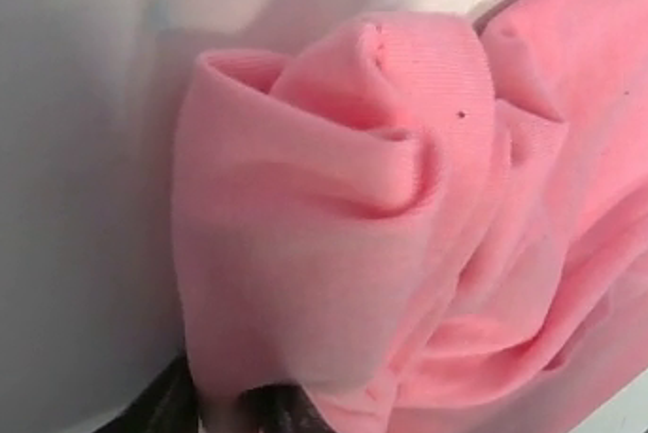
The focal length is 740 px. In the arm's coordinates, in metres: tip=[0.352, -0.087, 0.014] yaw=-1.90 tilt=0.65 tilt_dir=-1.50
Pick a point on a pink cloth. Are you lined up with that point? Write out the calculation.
Pink cloth: at (586, 161)
Going straight down, the gripper lands at: (228, 376)
Offset right in the image ≈ 0.105 m
Offset up in the image ≈ 0.019 m
Image right, in the arm's axes = (cos(yaw), sin(yaw)) = (cos(-1.90), sin(-1.90)) = (-0.323, -0.946)
Image up, in the arm's axes = (-sin(yaw), cos(yaw)) = (0.946, -0.323)
Move = offset right × image right + offset up × image up = 0.105 × (-0.323, -0.946) + 0.019 × (0.946, -0.323) = (-0.016, -0.105) m
Goal = tip + move = (0.352, -0.087) + (-0.016, -0.105) = (0.336, -0.192) m
Length of the move = √((-0.016)² + (-0.105)²) = 0.106 m
Lined up (within 0.02 m)? 0.106 ≥ 0.02, so no
